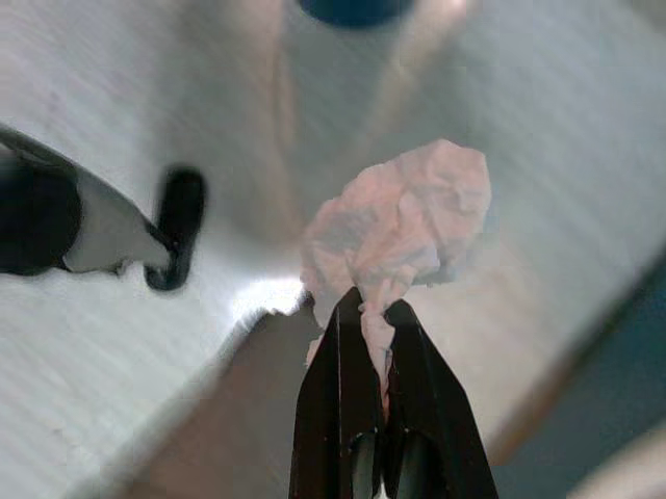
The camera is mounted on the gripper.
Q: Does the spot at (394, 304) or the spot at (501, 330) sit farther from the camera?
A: The spot at (501, 330)
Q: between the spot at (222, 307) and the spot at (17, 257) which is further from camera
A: The spot at (222, 307)
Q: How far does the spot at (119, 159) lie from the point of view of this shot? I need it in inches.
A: 25.1 inches
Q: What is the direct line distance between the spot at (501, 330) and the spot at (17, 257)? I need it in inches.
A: 23.4 inches
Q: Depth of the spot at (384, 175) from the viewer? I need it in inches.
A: 4.5 inches
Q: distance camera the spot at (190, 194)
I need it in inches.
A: 24.1 inches
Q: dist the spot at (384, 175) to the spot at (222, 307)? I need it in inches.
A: 21.3 inches
